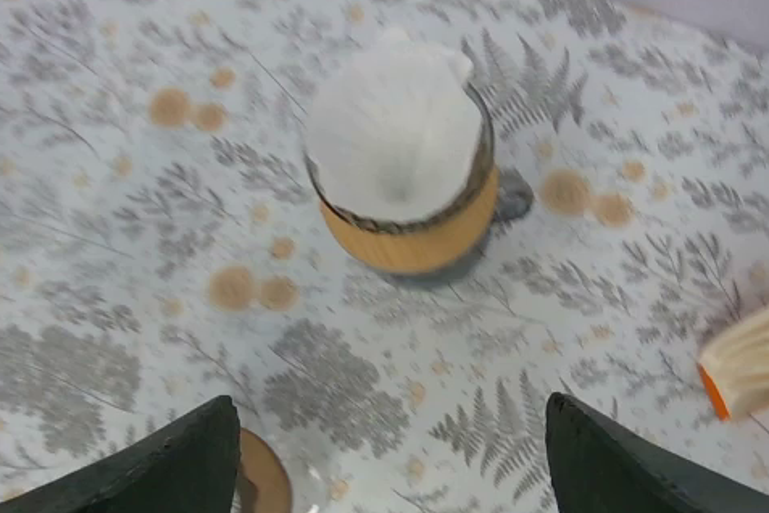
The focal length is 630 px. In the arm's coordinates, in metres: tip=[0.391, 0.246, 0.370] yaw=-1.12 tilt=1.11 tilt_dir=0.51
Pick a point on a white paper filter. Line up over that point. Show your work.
White paper filter: pixel (392, 123)
Spot straight below the gripper: (449, 463)
Gap right in the image ≈ -0.019 m
Gap up in the image ≈ 0.185 m
Image right, in the arm's axes = (cos(yaw), sin(yaw)) = (cos(-1.12), sin(-1.12)) = (0.436, -0.900)
Image up, in the arm's axes = (-sin(yaw), cos(yaw)) = (0.900, 0.436)
Move = gap right × image right + gap up × image up = -0.019 × (0.436, -0.900) + 0.185 × (0.900, 0.436) = (0.158, 0.098) m
Target = tip + move = (0.391, 0.246) + (0.158, 0.098) = (0.549, 0.344) m
Length of the move = √(0.158² + 0.098²) = 0.186 m
Lined up already (within 0.02 m)? 0.186 ≥ 0.02, so no
